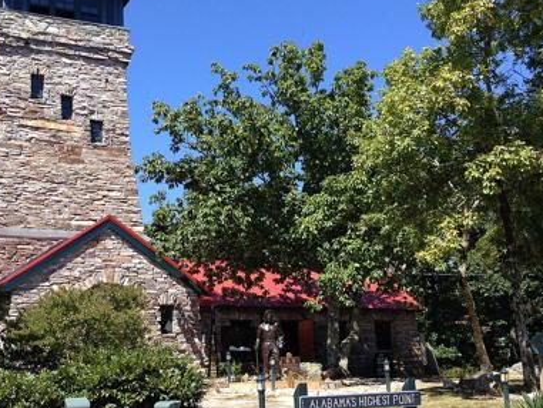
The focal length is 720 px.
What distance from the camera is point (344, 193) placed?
22.1m

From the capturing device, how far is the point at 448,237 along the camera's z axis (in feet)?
52.6

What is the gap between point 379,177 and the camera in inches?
719

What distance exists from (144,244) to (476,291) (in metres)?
15.5

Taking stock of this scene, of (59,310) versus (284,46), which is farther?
(284,46)

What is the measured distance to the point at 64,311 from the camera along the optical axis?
56.8 feet

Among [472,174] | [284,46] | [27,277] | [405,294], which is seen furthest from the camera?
[405,294]

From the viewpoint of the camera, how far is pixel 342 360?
2376cm

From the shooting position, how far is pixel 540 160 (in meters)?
16.5

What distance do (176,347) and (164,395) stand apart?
8893 mm

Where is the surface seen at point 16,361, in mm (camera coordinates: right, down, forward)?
(-6322, 3896, 17349)

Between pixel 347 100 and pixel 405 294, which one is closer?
pixel 347 100

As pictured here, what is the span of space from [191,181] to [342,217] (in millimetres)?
5439

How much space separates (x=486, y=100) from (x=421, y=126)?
187 centimetres

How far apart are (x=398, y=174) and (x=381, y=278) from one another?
6.76m

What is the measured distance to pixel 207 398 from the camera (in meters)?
17.2

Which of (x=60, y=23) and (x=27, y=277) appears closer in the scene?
(x=27, y=277)

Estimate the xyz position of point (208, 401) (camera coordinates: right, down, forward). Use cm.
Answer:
(-147, 462, 1657)

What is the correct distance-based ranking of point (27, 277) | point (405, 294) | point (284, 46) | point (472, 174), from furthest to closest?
1. point (405, 294)
2. point (284, 46)
3. point (27, 277)
4. point (472, 174)

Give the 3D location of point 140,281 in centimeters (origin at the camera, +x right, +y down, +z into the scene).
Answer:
(-403, 238, 2185)

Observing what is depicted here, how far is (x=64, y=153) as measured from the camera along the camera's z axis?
25027 mm

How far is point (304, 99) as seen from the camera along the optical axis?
23.4 m

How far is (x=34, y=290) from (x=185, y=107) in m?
7.93
